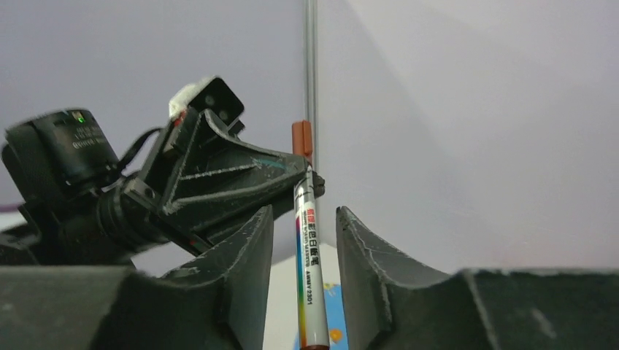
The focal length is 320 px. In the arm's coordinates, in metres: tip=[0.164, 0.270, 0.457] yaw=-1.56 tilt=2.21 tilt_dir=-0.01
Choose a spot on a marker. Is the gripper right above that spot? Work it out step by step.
Marker: at (310, 293)
Going straight down, the gripper lands at: (304, 211)
Error right in the picture ≈ 0.003 m
Error up in the picture ≈ -0.039 m
Picture right, in the arm's axes = (cos(yaw), sin(yaw)) = (cos(-1.56), sin(-1.56)) = (0.011, -1.000)
Picture up, in the arm's axes = (-sin(yaw), cos(yaw)) = (1.000, 0.011)
Move = error right · picture right + error up · picture up = 0.003 · (0.011, -1.000) + (-0.039) · (1.000, 0.011) = (-0.039, -0.003) m
Target = tip + move = (0.164, 0.270) + (-0.039, -0.003) = (0.125, 0.267) m
Distance to move = √((-0.039)² + (-0.003)²) = 0.039 m
Lined up (within 0.02 m)? 0.039 ≥ 0.02, so no
